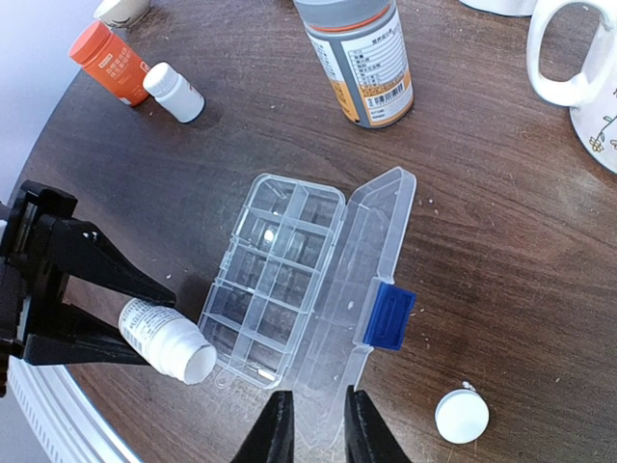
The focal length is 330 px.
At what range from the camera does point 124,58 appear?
0.284 metres

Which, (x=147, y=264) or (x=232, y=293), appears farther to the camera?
(x=147, y=264)

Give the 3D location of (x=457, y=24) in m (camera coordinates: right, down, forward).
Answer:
(0.127, -0.180, 0.230)

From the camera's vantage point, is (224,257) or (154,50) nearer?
(224,257)

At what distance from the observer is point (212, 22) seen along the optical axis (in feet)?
1.137

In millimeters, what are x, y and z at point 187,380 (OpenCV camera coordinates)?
(-62, 75, 143)

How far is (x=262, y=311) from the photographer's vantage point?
0.665 ft

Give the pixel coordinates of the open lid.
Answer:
[374, 246]

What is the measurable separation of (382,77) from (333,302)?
0.133 meters

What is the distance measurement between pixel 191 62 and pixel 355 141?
23.9 centimetres

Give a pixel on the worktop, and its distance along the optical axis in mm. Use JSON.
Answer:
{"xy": [482, 193], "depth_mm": 184}

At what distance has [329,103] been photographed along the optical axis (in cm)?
24.1

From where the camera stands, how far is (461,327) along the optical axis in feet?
0.541

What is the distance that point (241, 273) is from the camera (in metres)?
0.216

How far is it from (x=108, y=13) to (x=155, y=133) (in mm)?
328

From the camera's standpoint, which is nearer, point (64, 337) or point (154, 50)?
point (64, 337)

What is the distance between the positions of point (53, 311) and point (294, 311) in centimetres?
15.3

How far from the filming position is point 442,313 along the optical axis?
0.561 feet

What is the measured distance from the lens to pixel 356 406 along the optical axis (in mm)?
79
